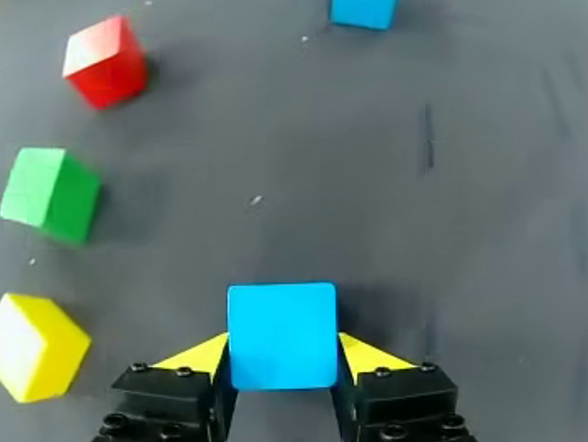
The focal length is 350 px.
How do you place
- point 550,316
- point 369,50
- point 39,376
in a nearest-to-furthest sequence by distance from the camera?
1. point 39,376
2. point 550,316
3. point 369,50

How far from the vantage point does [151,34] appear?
6.44 inches

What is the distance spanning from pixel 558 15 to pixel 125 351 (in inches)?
13.08

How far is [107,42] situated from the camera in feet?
0.41

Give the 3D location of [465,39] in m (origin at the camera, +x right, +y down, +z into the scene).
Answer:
(0.095, -0.099, 0.158)

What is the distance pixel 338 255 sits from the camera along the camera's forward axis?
0.13 meters

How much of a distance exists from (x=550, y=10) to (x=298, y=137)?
0.729 feet

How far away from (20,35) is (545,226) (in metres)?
0.35

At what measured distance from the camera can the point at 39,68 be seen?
6.44 inches

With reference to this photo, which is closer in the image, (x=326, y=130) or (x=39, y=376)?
(x=39, y=376)

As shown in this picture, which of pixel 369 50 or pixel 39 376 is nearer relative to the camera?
pixel 39 376

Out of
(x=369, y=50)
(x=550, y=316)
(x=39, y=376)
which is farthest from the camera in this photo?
(x=369, y=50)

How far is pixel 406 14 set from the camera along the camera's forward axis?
0.533ft

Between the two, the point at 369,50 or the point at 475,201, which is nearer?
the point at 475,201

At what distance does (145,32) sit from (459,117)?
0.562 ft

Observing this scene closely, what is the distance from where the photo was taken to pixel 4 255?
131 millimetres

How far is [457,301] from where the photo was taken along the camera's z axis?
0.12 m

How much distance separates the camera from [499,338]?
0.12 m

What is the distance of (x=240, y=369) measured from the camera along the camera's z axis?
0.09 metres

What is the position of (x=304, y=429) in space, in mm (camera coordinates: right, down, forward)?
(4, 75, 110)

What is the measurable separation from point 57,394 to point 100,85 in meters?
0.14

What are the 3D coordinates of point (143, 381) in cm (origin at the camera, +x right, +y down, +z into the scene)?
(-3.3, 3.5, 6.6)

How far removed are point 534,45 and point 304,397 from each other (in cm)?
22.6
